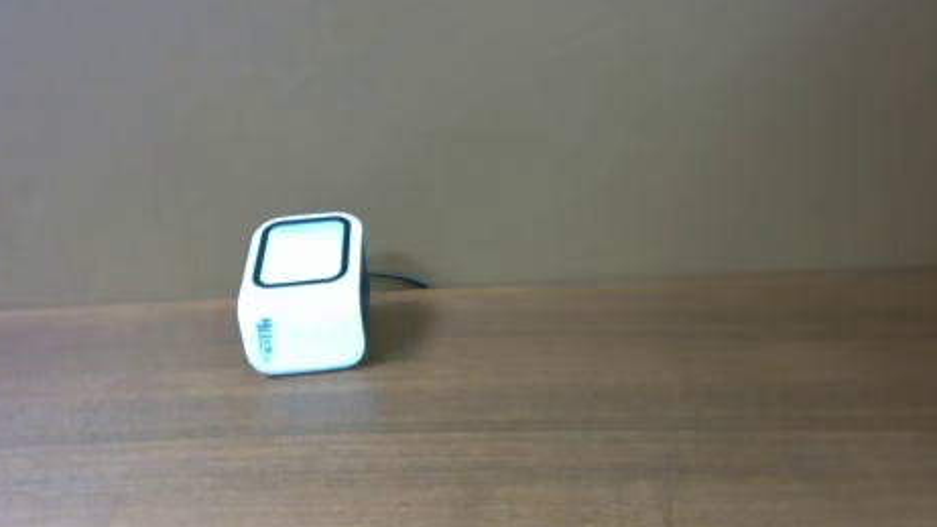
gripper aperture needed for the white barcode scanner? Give it in cm. 9.3 cm
distance from camera to the white barcode scanner? Give it in cm. 48.5 cm
